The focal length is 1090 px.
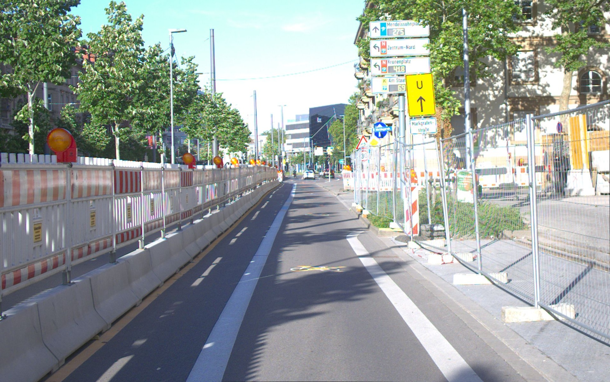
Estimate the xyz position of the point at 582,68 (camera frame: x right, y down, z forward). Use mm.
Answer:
(13045, -5476, 50794)

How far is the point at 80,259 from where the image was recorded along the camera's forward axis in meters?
9.67

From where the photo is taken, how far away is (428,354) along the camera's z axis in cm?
930

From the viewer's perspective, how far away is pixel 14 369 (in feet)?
23.6

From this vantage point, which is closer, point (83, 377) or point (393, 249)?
point (83, 377)

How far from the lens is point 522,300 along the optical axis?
42.3ft

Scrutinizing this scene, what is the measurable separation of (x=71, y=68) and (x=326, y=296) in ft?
29.6

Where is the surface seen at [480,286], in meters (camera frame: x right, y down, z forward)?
(2.32, 1.28, 14.21)

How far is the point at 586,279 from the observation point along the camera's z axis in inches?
580

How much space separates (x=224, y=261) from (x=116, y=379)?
11.1 meters

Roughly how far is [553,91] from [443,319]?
48863mm

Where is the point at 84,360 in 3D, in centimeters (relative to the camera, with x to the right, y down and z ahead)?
(-180, 141, 895)

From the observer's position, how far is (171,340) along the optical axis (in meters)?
10.0

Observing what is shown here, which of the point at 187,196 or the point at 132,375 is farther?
the point at 187,196

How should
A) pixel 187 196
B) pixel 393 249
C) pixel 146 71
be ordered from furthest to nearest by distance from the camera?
pixel 146 71 > pixel 393 249 > pixel 187 196

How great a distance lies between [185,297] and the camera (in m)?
13.5

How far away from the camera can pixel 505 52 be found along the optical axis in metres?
51.3

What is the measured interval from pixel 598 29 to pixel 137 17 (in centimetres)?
2797

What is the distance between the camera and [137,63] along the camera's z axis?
97.9 feet

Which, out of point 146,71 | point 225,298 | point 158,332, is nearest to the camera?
point 158,332

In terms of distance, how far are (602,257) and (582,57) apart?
35.8 metres

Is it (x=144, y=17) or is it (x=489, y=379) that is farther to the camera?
(x=144, y=17)

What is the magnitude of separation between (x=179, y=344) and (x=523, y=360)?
3028mm
